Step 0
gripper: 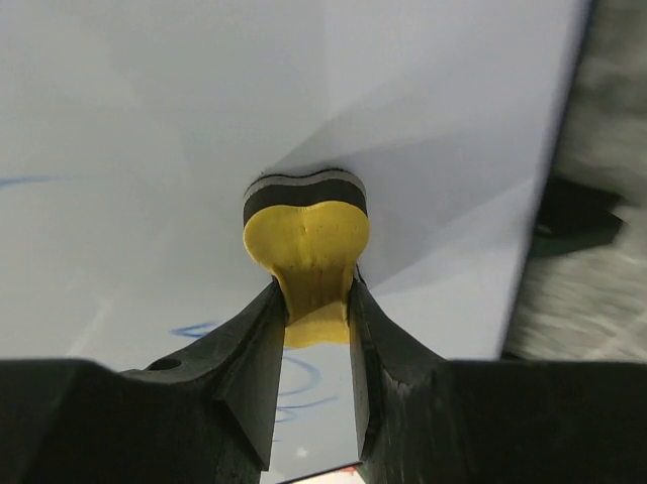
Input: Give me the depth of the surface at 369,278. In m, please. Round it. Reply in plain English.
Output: The surface at 369,278 sits 0.17 m from the camera.
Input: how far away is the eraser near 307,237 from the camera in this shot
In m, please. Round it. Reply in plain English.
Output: The eraser near 307,237 has a depth from the camera of 0.11 m.
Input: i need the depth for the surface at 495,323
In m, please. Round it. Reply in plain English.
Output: The camera depth at the surface at 495,323 is 0.20 m.
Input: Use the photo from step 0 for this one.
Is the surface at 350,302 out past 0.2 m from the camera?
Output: No.
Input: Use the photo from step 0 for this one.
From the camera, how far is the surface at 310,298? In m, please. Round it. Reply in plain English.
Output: The camera sees the surface at 310,298 at a depth of 0.13 m.
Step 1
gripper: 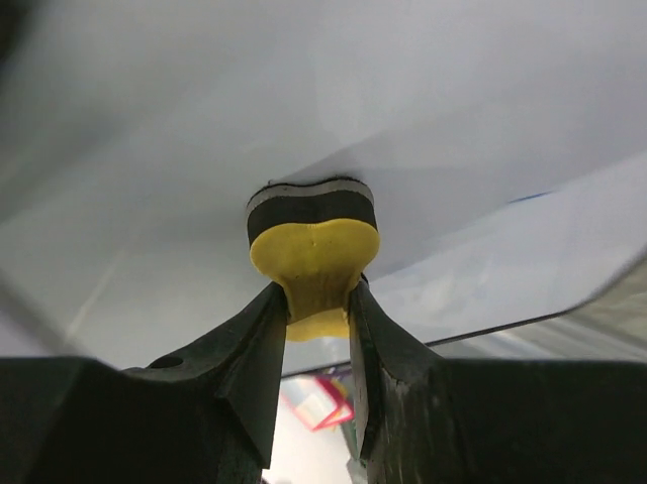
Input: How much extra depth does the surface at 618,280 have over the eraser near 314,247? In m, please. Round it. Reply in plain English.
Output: From the viewpoint, the surface at 618,280 is farther than the eraser near 314,247 by approximately 0.15 m.
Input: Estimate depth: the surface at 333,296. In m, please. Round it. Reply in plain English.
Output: The camera's distance to the surface at 333,296 comes out to 0.13 m.
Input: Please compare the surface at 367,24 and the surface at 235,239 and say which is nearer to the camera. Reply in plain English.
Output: Comparing how far the surface at 367,24 and the surface at 235,239 are from the camera, the nearer is the surface at 367,24.
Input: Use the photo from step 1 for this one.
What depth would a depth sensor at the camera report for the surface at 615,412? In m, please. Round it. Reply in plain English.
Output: The camera sees the surface at 615,412 at a depth of 0.03 m.
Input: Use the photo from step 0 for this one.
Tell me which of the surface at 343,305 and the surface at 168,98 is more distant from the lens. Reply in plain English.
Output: Of the surface at 343,305 and the surface at 168,98, the one farther from the camera is the surface at 343,305.
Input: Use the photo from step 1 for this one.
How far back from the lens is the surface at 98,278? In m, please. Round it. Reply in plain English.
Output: The surface at 98,278 has a depth from the camera of 0.14 m.
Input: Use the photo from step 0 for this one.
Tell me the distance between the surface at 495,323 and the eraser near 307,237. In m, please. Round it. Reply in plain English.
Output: The 3D distance between the surface at 495,323 and the eraser near 307,237 comes to 0.14 m.
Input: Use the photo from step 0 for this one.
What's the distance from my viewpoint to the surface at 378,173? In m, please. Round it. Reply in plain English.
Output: The surface at 378,173 has a depth from the camera of 0.13 m.
